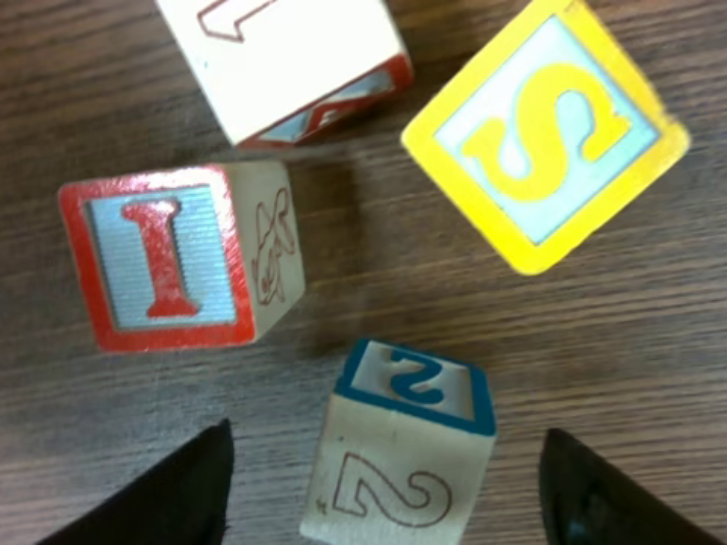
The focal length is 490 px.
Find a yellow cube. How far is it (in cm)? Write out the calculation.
Position in the image: (544, 137)
Opposite edges: (460, 208), (630, 59)
Apparent span = √((630 - 460)² + (208 - 59)²) = 226 px
Physical span ≈ 2.9 cm
Distance = focal length · physical span / apparent span = 490 · 2.9 / 226 = 6.3 cm
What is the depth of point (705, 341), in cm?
10.2
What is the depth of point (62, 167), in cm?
11.0
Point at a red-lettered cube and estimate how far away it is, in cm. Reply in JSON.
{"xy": [180, 233], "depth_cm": 7.8}
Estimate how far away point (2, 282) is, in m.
0.12
